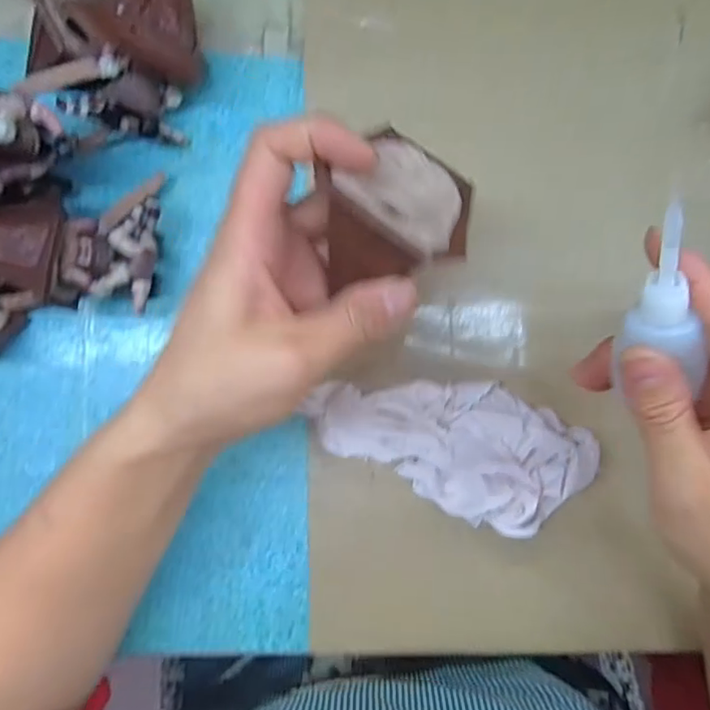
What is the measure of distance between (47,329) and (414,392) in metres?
0.223

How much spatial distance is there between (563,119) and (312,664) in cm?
38.2

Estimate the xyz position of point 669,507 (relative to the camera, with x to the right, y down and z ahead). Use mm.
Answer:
(116, 56, 194)

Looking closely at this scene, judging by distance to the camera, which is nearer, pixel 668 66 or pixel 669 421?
pixel 669 421

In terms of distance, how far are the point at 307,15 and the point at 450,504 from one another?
304 millimetres

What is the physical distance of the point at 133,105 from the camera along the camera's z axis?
1.032 feet

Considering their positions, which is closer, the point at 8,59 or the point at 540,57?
the point at 540,57

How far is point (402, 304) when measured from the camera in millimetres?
220

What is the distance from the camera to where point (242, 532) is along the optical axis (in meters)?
0.333

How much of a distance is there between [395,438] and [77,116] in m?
0.254

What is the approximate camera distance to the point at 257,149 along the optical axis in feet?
0.657

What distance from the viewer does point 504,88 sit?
1.049 ft

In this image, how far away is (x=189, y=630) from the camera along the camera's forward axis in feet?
1.101

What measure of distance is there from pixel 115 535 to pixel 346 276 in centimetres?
14.2

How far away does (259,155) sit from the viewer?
7.89 inches

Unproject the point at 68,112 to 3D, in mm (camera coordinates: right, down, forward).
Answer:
(-156, -134, 316)

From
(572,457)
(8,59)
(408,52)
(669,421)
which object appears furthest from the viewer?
(8,59)

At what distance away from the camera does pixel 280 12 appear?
1.107 ft

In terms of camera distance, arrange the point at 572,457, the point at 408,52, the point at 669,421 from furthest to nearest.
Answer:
the point at 408,52 > the point at 572,457 > the point at 669,421

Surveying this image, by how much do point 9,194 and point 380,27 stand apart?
231 mm

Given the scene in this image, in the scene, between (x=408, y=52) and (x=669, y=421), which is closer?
(x=669, y=421)

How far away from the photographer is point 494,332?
0.316 metres

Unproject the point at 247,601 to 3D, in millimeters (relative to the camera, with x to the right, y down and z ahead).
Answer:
(-61, 143, 333)
